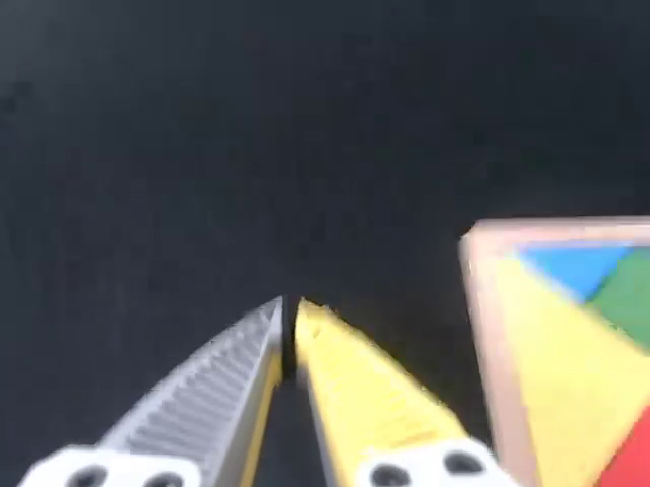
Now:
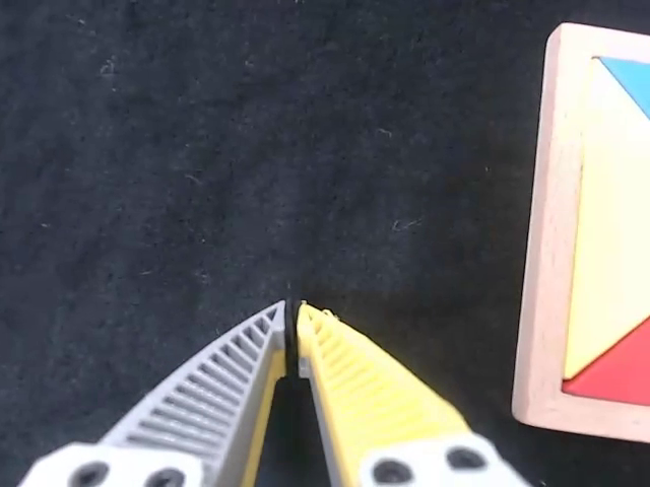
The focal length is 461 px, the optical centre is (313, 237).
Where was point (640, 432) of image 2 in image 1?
out of view
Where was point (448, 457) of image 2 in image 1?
on the gripper
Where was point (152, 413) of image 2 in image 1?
on the gripper
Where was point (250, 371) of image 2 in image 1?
on the gripper
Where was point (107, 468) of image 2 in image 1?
on the gripper
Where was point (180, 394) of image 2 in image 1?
on the gripper
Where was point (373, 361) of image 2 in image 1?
on the gripper
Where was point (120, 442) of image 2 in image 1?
on the gripper
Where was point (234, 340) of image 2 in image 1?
on the gripper
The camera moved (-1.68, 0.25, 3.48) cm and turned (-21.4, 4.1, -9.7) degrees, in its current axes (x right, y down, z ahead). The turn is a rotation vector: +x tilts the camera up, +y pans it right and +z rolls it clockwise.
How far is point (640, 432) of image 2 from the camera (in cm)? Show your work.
Same point in image 1: out of view, so can't triangulate
Depth by eye ≈ 12.1 cm
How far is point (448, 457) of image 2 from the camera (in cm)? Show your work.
Same point in image 1: it moves with the camera, so can't triangulate
Depth by eye ≈ 7.2 cm
